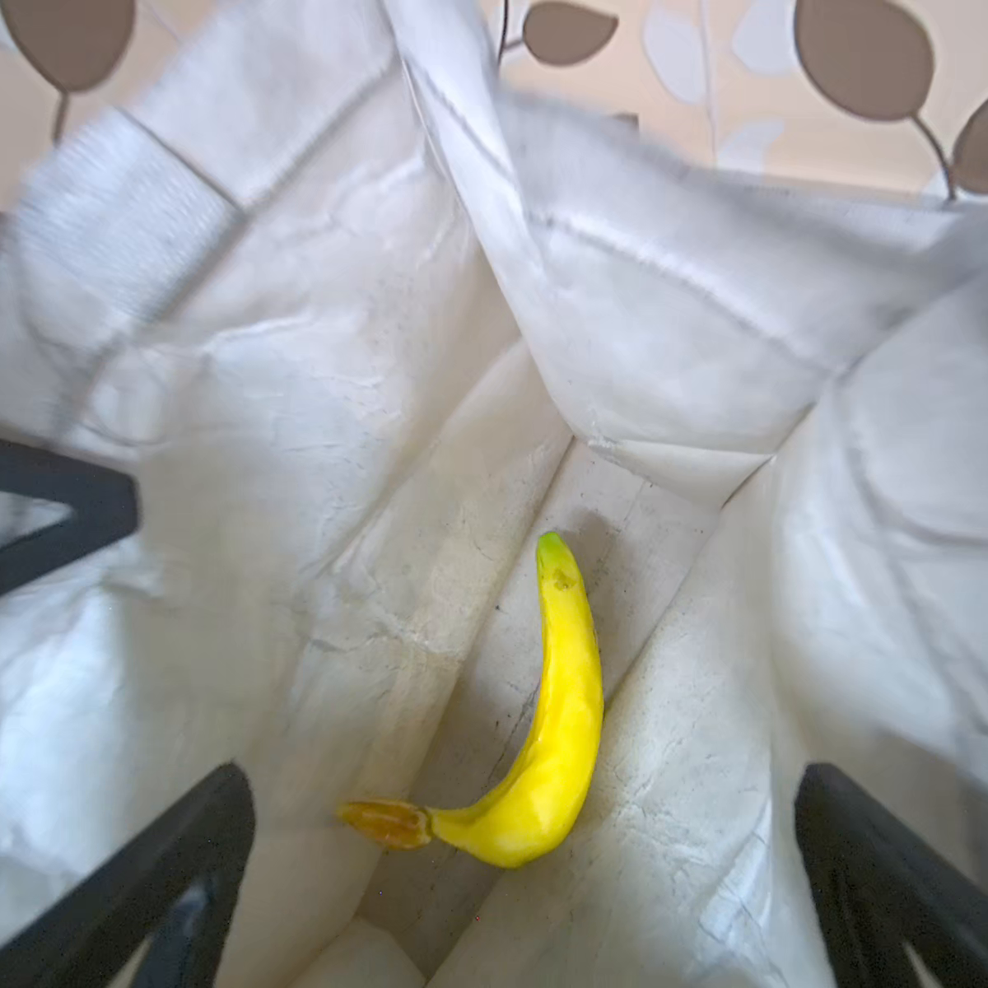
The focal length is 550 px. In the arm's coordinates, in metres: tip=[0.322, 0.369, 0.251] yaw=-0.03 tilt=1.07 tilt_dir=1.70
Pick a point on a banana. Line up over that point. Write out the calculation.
Banana: at (520, 817)
Spot straight below the gripper: (647, 839)
Offset right in the picture ~ -0.053 m
Offset up in the picture ~ 0.007 m
Picture right, in the arm's axes = (cos(yaw), sin(yaw)) = (cos(-0.03), sin(-0.03)) = (1.000, -0.030)
Picture up, in the arm's axes = (-sin(yaw), cos(yaw)) = (0.030, 1.000)
Move = offset right * picture right + offset up * picture up = -0.053 * (1.000, -0.030) + 0.007 * (0.030, 1.000) = (-0.053, 0.009) m
Goal = tip + move = (0.322, 0.369) + (-0.053, 0.009) = (0.269, 0.378) m
Length of the move = sqrt((-0.053)**2 + 0.009**2) = 0.054 m
Lined up to begin with (within 0.02 m)? 0.054 >= 0.02, so no
